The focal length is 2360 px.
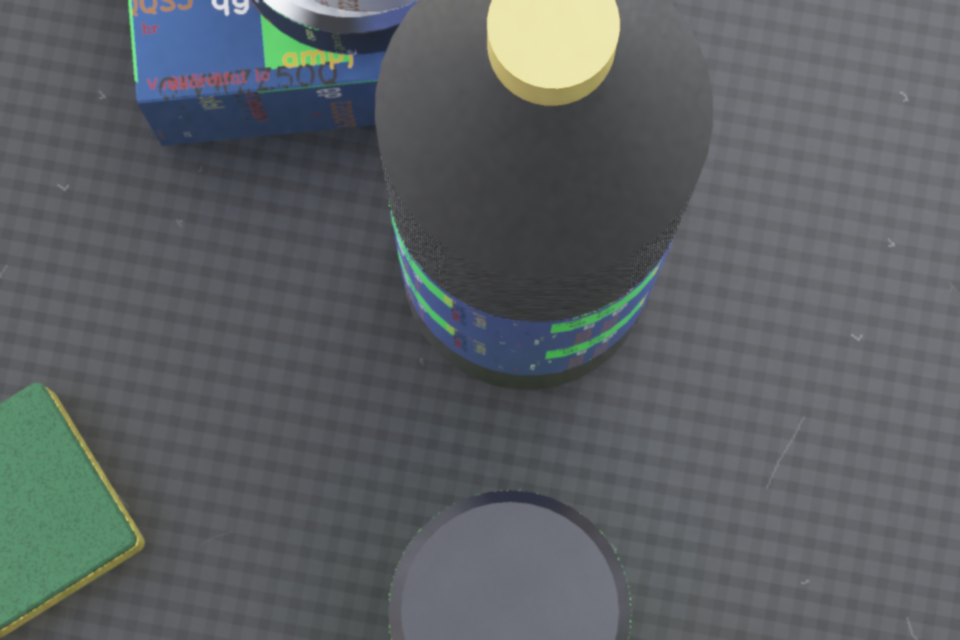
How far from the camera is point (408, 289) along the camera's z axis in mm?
781

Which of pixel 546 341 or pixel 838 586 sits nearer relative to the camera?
pixel 546 341

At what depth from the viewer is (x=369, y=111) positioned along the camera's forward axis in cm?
82.8

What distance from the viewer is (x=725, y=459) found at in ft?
2.725

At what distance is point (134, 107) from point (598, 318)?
23.2 cm

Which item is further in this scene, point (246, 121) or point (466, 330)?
point (246, 121)

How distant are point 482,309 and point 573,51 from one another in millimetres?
157

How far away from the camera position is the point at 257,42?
31.05 inches

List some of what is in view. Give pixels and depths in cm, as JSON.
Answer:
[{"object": "bottle", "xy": [538, 174], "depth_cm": 57.3}]

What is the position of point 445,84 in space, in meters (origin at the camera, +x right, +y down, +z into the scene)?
(-0.008, -0.058, 0.576)

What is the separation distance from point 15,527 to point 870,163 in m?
0.328

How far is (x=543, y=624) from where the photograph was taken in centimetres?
71.2

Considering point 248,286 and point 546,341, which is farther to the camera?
point 248,286

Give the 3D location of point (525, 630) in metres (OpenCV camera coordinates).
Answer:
(0.014, 0.094, 0.712)

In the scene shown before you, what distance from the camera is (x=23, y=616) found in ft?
2.641

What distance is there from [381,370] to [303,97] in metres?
0.103

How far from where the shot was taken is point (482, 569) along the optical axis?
71.5 cm

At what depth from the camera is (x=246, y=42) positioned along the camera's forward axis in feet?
2.587
